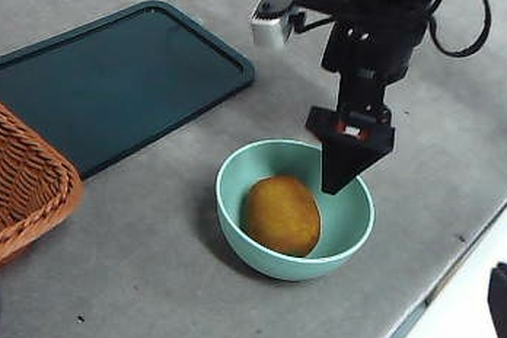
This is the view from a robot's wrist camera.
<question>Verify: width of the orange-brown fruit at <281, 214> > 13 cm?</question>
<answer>nope</answer>
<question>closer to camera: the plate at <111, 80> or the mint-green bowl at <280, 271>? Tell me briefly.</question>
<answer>That's the mint-green bowl.</answer>
